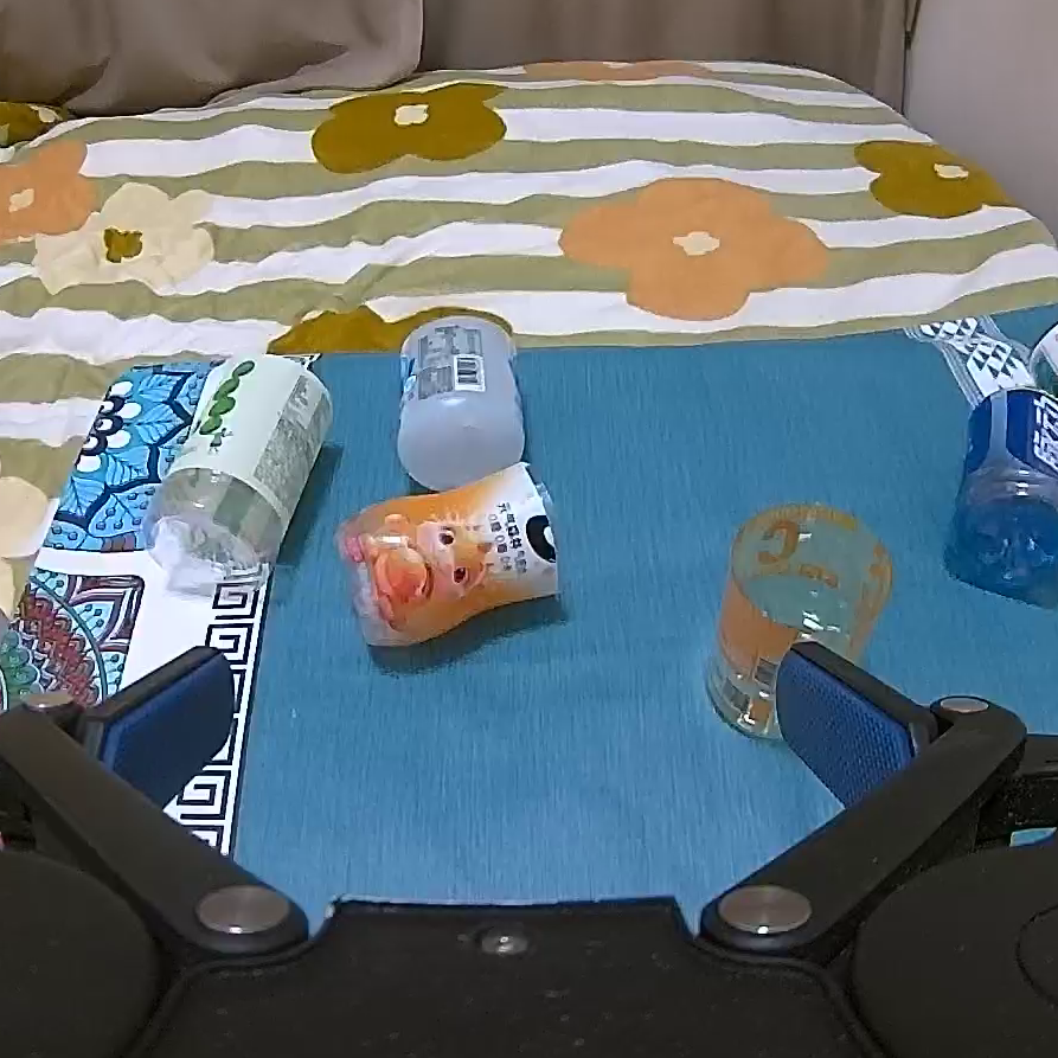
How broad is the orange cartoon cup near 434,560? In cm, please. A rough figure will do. 5
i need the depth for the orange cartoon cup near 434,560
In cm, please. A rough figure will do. 34
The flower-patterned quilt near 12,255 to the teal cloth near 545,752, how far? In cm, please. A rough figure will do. 103
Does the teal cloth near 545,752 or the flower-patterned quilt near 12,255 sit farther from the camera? flower-patterned quilt
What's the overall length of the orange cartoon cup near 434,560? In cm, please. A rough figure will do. 8
